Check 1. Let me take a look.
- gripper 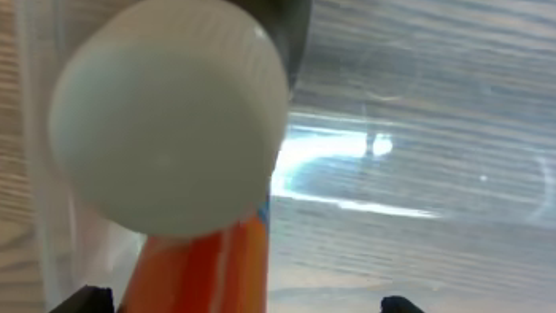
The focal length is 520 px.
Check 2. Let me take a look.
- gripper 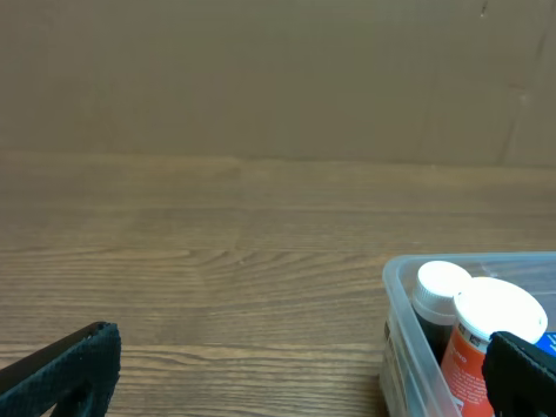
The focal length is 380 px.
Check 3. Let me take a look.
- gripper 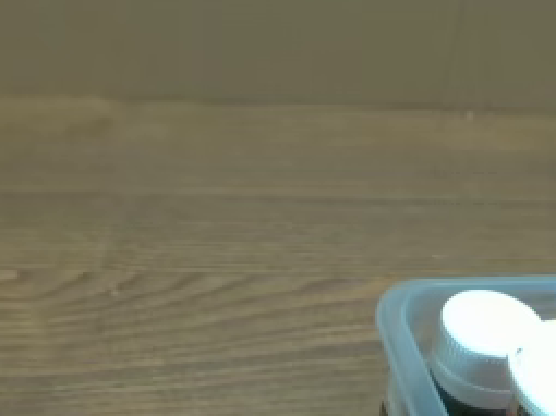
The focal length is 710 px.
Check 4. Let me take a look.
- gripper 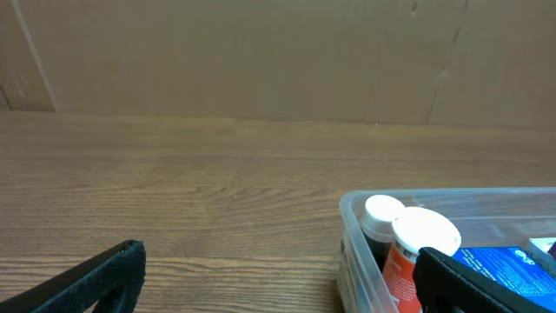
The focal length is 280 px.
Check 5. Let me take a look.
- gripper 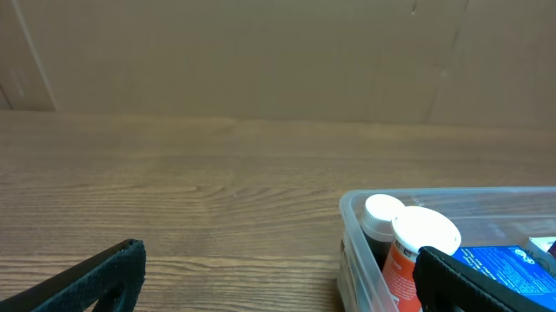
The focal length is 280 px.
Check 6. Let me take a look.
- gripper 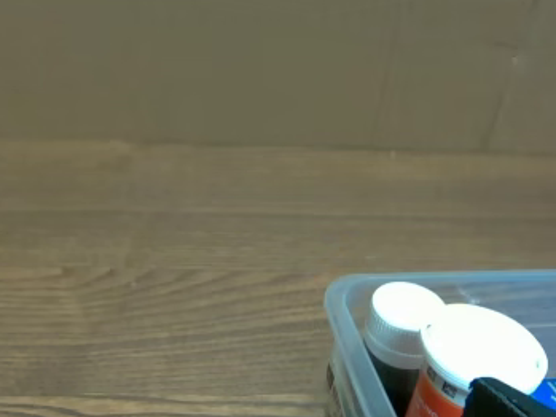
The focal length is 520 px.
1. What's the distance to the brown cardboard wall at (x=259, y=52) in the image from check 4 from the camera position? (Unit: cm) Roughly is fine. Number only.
55
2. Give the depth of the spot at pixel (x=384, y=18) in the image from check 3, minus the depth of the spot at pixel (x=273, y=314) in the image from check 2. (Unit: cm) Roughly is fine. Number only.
27
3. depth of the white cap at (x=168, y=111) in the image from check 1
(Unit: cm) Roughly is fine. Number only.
6
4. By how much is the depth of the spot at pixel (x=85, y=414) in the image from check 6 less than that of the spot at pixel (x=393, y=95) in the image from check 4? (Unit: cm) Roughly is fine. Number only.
34
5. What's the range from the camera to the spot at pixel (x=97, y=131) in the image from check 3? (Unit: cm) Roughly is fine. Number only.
55
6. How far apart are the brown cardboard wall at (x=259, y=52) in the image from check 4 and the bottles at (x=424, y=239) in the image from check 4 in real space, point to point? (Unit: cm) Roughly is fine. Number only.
49
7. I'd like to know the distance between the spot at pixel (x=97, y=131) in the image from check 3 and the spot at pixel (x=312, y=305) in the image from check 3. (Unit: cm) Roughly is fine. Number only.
25
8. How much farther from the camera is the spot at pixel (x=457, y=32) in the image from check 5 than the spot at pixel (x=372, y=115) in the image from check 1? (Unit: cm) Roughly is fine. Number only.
36
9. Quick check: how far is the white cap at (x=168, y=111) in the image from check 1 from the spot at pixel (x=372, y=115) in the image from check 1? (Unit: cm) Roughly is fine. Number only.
14
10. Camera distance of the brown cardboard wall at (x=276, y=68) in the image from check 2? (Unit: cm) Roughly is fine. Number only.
55
